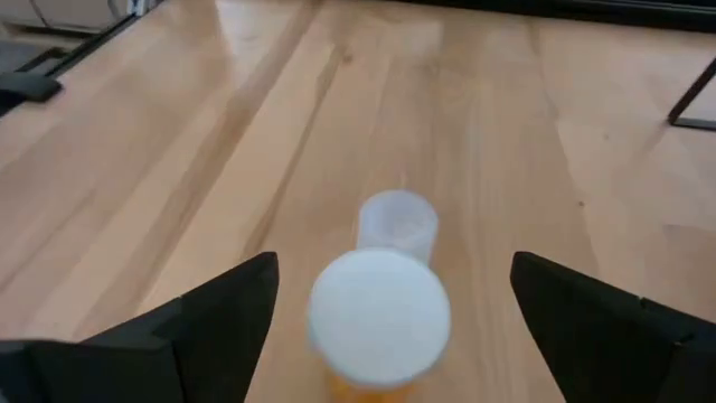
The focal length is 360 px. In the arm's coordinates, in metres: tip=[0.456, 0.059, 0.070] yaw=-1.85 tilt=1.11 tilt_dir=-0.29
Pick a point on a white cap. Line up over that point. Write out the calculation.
White cap: pixel (378, 303)
Spot straight below the gripper: (391, 285)
Gap right in the image ≈ -0.004 m
Gap up in the image ≈ -0.006 m
Image right, in the arm's axes = (cos(yaw), sin(yaw)) = (cos(-1.85), sin(-1.85)) = (-0.276, -0.961)
Image up, in the arm's axes = (-sin(yaw), cos(yaw)) = (0.961, -0.276)
Move = gap right · image right + gap up · image up = -0.004 · (-0.276, -0.961) + (-0.006) · (0.961, -0.276) = (-0.005, 0.005) m
Target = tip + move = (0.456, 0.059) + (-0.005, 0.005) = (0.451, 0.064) m
Length of the move = √((-0.005)² + 0.005²) = 0.007 m
Lined up to begin with (within 0.02 m)? 0.007 < 0.02, so yes
